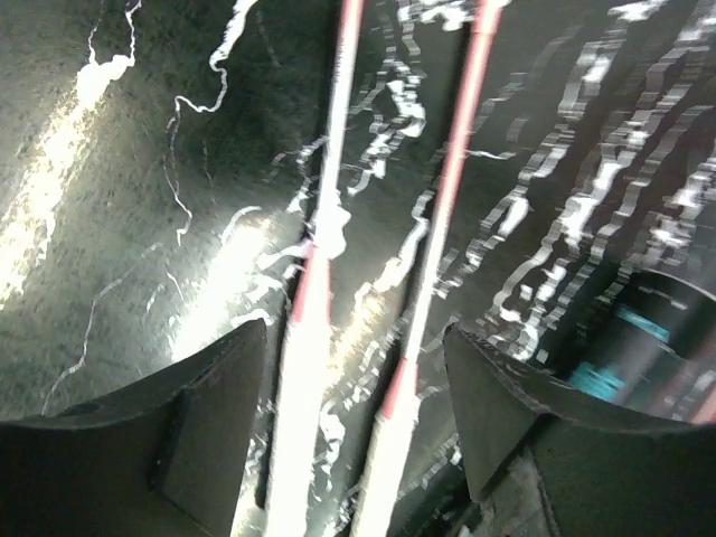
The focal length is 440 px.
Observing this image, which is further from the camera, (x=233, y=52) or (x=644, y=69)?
(x=644, y=69)

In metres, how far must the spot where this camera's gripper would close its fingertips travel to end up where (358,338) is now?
0.13

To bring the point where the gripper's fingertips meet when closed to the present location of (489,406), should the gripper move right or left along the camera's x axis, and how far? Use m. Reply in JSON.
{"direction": "right", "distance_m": 0.031}

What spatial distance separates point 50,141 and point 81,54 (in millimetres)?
38

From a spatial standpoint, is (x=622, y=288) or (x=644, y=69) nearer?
(x=644, y=69)

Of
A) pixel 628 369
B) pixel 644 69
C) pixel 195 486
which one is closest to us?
pixel 195 486

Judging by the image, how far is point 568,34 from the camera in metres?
0.25

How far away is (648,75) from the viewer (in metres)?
0.29

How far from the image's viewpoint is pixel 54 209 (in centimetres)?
19.2

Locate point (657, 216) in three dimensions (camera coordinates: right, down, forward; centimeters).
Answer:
(23.6, -4.4, 34.2)

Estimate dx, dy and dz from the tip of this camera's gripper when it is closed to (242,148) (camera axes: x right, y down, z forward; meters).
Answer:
(-0.055, -0.080, 0.062)

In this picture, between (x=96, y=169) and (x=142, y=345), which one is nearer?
(x=96, y=169)

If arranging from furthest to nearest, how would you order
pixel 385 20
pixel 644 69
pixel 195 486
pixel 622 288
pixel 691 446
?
pixel 622 288 > pixel 644 69 > pixel 385 20 > pixel 195 486 > pixel 691 446

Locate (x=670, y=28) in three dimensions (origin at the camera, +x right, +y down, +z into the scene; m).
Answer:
(0.200, -0.157, 0.278)

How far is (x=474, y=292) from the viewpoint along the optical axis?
0.30m

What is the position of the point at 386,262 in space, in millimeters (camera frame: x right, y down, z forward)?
(16, -6, 266)

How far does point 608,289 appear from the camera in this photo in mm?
353

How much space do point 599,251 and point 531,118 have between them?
0.13 m

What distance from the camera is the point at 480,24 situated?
228mm

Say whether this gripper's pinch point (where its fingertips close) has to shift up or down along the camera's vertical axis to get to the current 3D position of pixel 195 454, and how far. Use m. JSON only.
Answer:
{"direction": "down", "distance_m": 0.017}

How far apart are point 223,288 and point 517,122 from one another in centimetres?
19.8

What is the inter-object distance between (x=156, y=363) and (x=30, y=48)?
0.15 m

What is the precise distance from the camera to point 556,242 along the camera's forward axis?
1.024 ft

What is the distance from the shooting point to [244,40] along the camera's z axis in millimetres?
194

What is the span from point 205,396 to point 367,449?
0.25 m

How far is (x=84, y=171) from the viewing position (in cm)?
19.1

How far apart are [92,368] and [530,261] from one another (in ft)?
0.92
